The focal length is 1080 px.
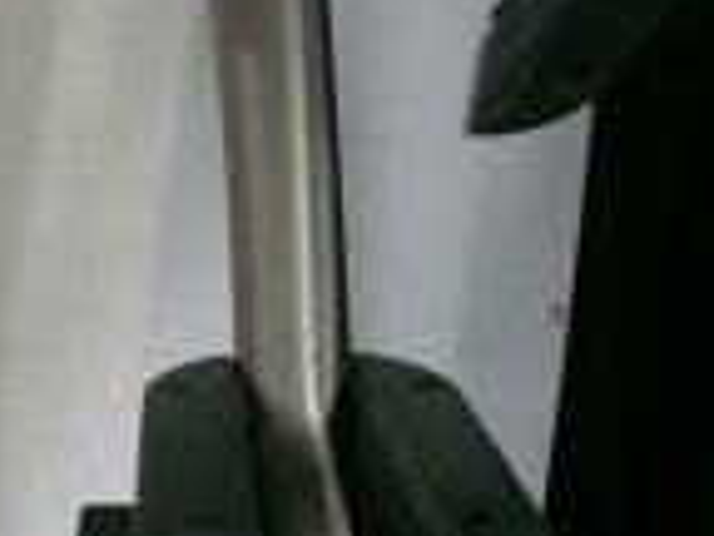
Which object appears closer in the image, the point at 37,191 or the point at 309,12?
the point at 309,12

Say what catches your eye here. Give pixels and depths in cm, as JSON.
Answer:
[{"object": "steel utensil handle", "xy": [275, 225], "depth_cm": 9.4}]

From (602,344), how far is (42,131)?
0.367 ft

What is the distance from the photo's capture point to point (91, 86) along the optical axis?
176mm

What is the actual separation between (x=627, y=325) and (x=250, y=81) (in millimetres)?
139

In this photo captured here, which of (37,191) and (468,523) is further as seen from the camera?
(37,191)

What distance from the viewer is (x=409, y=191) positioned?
18.6 cm

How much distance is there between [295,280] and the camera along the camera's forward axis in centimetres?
9.3

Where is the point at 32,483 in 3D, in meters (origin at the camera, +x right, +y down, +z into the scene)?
(-0.051, 0.034, 0.161)

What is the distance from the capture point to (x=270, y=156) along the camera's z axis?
3.76 inches

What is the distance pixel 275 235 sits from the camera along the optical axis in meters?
0.094

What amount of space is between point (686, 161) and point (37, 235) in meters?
0.134

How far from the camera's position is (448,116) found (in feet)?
0.625

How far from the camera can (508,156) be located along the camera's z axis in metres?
0.191

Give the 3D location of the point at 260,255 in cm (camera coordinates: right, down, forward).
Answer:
(-0.9, -0.1, 9.4)

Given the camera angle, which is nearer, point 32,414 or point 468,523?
point 468,523

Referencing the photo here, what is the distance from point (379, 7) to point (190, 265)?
0.056m

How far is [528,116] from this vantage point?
11.3 centimetres
